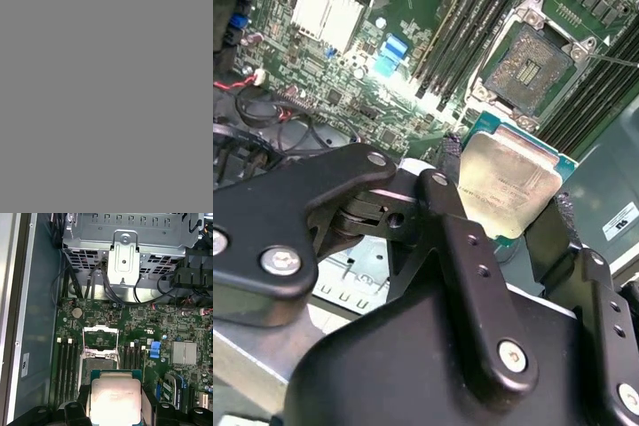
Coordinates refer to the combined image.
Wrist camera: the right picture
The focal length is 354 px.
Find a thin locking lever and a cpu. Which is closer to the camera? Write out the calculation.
Thin locking lever: at (618, 60), depth ≈ 28.7 cm
Cpu: at (505, 182), depth ≈ 14.2 cm
Comparison: 14.2 < 28.7
Closer to the camera: cpu
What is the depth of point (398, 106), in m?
0.32
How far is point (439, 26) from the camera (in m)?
0.28
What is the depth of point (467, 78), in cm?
30.2
